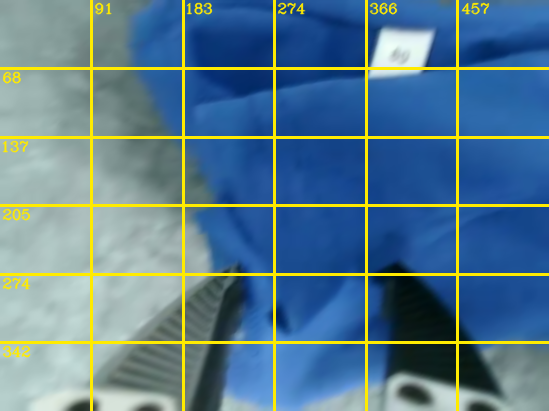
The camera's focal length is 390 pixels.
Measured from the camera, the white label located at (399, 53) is 11 cm away.
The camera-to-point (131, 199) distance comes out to 13 cm.
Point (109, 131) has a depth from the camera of 12 cm.
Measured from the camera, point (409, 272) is 11 cm away.
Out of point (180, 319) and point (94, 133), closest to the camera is point (180, 319).
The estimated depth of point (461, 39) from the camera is 11 cm.
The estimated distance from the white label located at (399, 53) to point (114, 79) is 8 cm.
